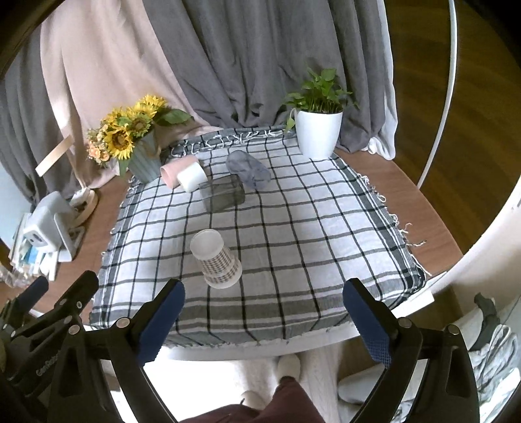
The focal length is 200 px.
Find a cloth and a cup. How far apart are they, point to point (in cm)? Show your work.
Cloth: pixel (317, 228), depth ≈ 40.4 cm
Cup: pixel (221, 267), depth ≈ 30.1 cm
Difference across the image ≈ 18.6 cm
Depth difference = 40.4 − 30.1 = 10.3 cm
Total distance = √(difference across the image² + depth difference²) = √(18.6² + 10.3²) = 21.3 cm
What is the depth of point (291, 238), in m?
0.394
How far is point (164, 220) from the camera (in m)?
0.459
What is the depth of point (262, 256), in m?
0.374
